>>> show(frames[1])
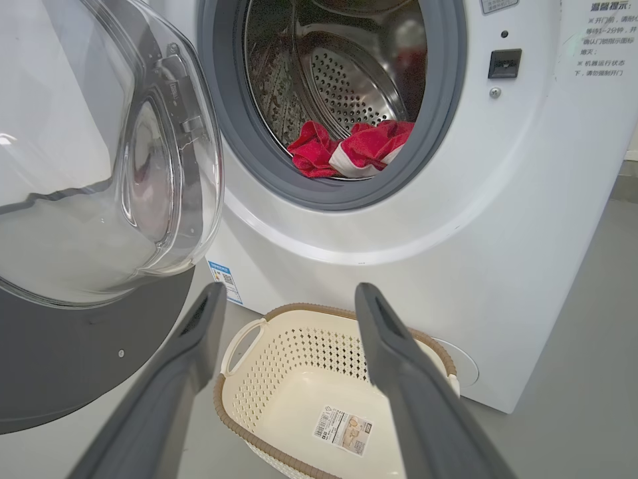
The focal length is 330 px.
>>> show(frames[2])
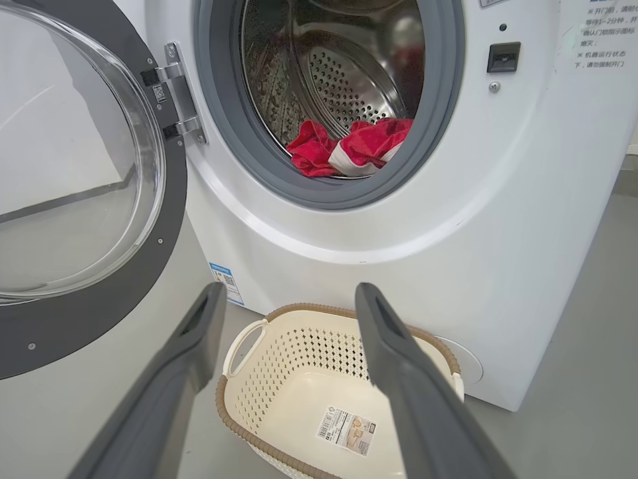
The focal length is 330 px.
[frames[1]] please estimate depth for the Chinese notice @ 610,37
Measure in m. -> 0.222
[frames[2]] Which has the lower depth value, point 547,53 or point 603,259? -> point 547,53
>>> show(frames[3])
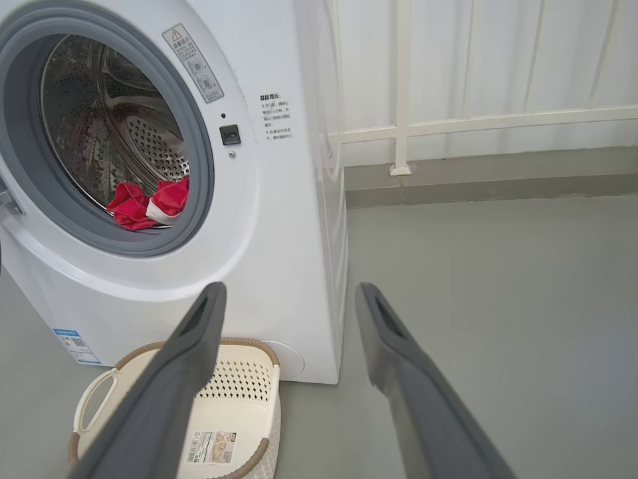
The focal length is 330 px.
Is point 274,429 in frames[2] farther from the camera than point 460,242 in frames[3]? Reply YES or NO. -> NO
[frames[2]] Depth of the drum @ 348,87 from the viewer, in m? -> 0.679
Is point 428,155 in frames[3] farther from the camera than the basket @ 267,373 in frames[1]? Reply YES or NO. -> YES
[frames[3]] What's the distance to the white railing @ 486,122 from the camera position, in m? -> 1.108
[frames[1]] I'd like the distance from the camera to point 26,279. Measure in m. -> 0.194
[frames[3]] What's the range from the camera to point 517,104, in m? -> 1.102
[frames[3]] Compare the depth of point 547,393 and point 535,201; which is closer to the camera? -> point 547,393
